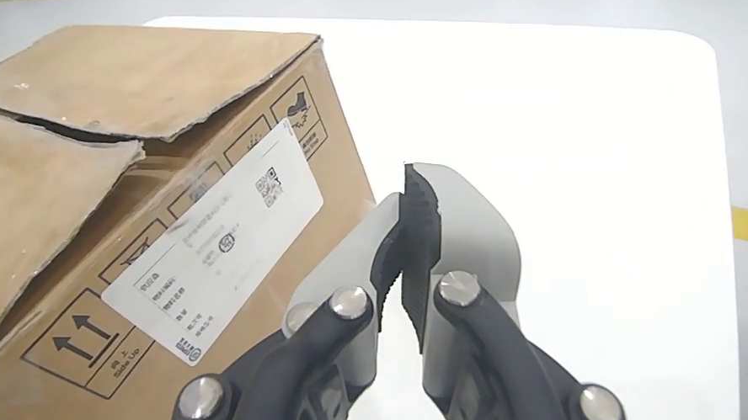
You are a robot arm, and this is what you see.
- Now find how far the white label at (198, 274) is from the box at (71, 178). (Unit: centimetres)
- 7.1 cm.
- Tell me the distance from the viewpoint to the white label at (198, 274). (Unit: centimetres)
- 20.8 cm.
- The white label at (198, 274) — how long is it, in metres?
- 0.126 m.
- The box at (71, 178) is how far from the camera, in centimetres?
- 17.6 cm.
